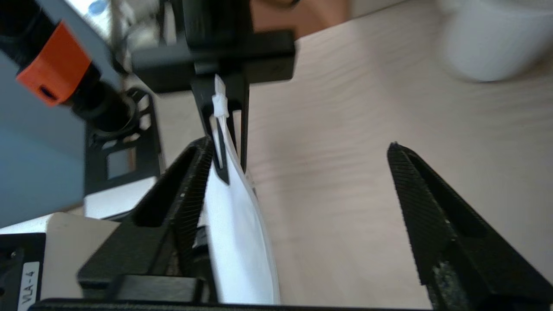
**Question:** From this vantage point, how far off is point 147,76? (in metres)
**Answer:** 0.191 m

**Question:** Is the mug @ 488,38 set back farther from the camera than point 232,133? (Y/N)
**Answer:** Y

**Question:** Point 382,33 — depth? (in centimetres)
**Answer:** 36.8 cm

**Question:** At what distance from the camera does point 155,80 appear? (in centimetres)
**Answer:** 19.8 cm

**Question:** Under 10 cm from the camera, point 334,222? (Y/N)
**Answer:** N

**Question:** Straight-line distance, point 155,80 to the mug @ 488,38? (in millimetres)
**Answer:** 310 mm

